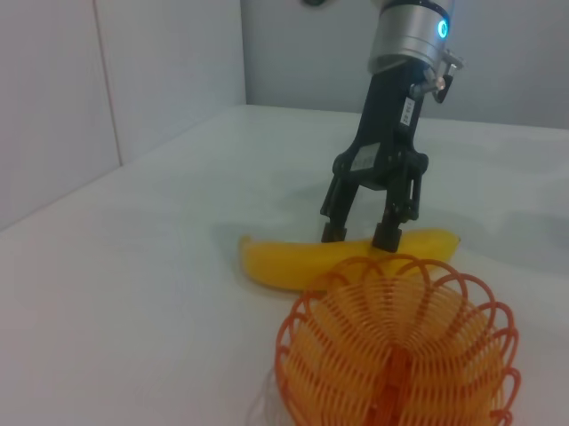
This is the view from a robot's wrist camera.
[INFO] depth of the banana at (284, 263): 42.1 centimeters.
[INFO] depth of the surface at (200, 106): 85.5 centimeters.
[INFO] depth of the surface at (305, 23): 92.2 centimeters.
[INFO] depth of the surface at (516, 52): 82.6 centimeters.
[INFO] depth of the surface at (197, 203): 58.7 centimeters.
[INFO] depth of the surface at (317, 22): 91.4 centimeters.
